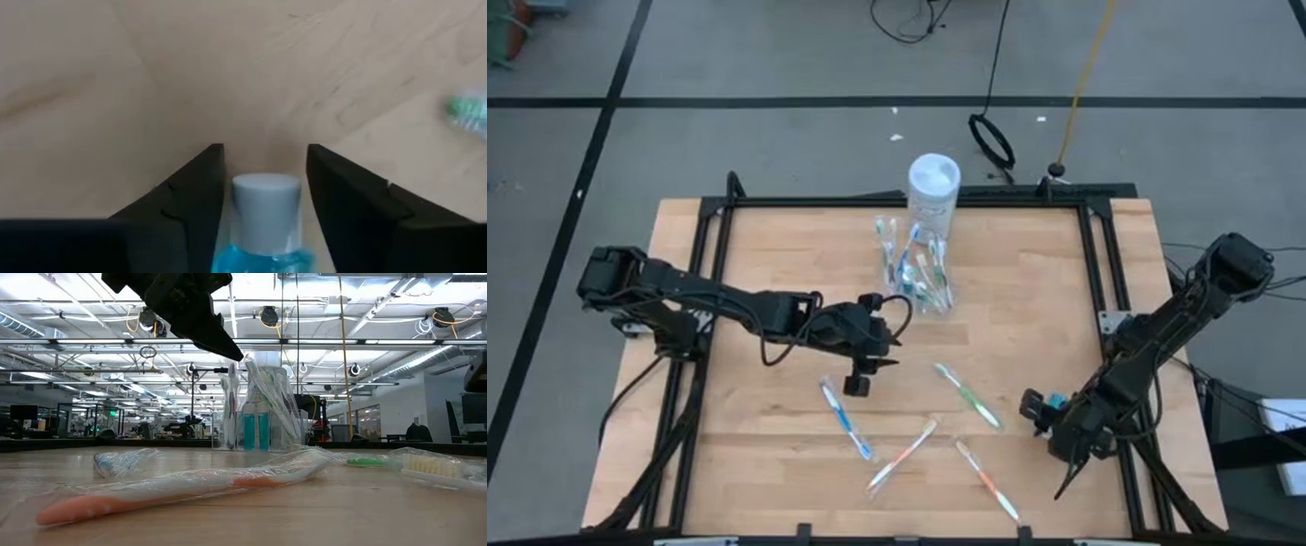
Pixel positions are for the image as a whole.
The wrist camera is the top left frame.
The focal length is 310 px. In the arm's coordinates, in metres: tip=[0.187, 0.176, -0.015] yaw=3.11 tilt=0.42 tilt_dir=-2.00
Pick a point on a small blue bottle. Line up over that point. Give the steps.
Small blue bottle: at (261, 215)
Going straight down, the gripper lands at: (264, 155)
Error right in the image ≈ -0.008 m
Error up in the image ≈ -0.012 m
Image right, in the arm's axes = (cos(yaw), sin(yaw)) = (cos(3.11), sin(3.11)) = (-1.000, 0.032)
Image up, in the arm's axes = (-sin(yaw), cos(yaw)) = (-0.032, -1.000)
Move = error right × image right + error up × image up = -0.008 × (-1.000, 0.032) + (-0.012) × (-0.032, -1.000) = (0.008, 0.012) m
Target = tip + move = (0.187, 0.176) + (0.008, 0.012) = (0.195, 0.188) m
Length of the move = √(0.008² + 0.012²) = 0.014 m
Already lined up (within 0.02 m)? 0.014 < 0.02, so yes
